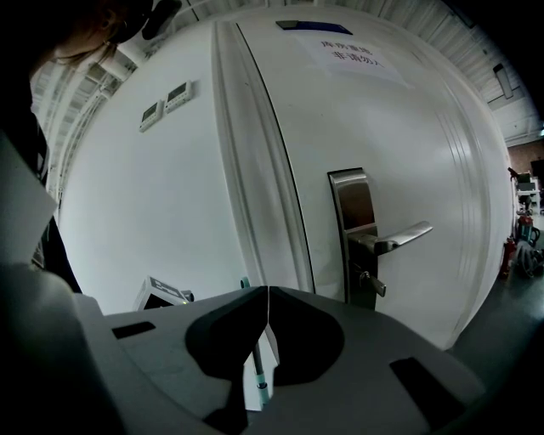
1. what depth is point (291,218) at
Close to 0.218 m.
2. Determine whether point (286,205) is positioned at a distance of less than 0.09 m from the camera.
nope
3. I want to know how far point (191,251) is from the camera.
About 0.242 m.
4. Distance from point (191,251) to point (280,223)?
They're about 0.194 m apart.
5. How far from the camera would you say point (374,302) is?
Roughly 0.203 m from the viewpoint.
